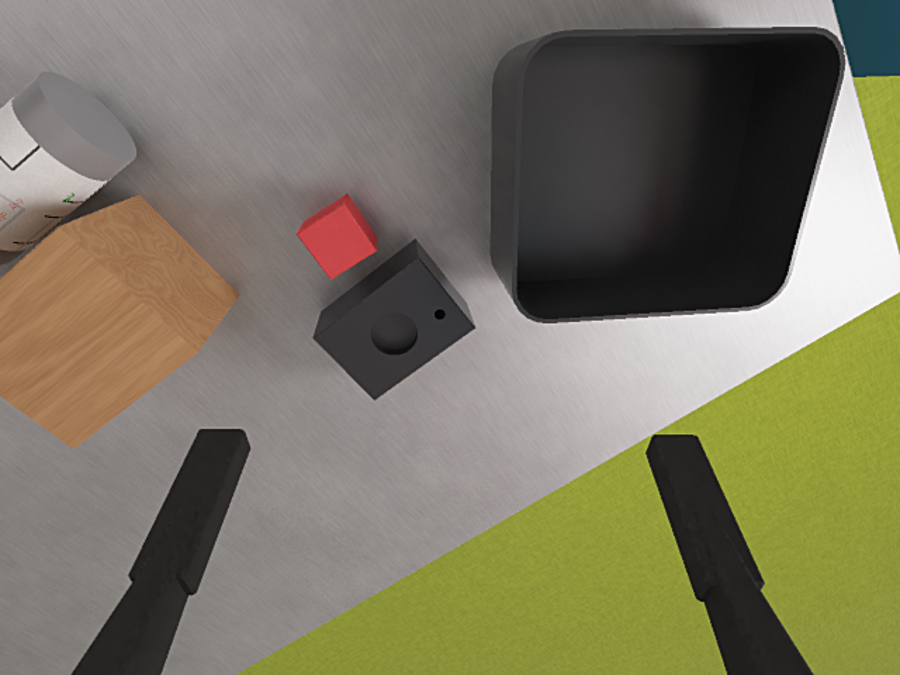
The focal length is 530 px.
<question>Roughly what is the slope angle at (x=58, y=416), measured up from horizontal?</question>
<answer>0 deg.</answer>
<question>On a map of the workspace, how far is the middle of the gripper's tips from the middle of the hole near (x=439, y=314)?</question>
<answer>3.5 cm.</answer>
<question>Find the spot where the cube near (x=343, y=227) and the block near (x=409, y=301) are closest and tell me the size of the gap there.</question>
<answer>1.3 cm.</answer>
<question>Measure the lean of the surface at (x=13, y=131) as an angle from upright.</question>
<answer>67 deg.</answer>
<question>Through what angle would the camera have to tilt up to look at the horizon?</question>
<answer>64 deg.</answer>
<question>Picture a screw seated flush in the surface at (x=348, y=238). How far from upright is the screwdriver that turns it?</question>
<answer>0 deg.</answer>
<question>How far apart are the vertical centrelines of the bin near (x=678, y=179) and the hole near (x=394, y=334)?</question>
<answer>14.2 cm.</answer>
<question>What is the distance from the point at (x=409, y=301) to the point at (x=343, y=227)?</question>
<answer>4.8 cm.</answer>
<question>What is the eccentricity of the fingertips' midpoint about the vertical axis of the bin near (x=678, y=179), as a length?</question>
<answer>11.4 cm.</answer>
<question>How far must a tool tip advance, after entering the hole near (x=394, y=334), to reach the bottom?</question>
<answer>0.7 cm.</answer>
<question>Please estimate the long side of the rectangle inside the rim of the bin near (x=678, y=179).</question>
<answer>13.2 cm.</answer>
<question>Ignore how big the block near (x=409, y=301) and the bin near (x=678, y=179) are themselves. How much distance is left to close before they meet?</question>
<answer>2.4 cm.</answer>
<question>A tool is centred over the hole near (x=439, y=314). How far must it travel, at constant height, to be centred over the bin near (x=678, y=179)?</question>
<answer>11.7 cm.</answer>
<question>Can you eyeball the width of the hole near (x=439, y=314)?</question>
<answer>0.6 cm.</answer>
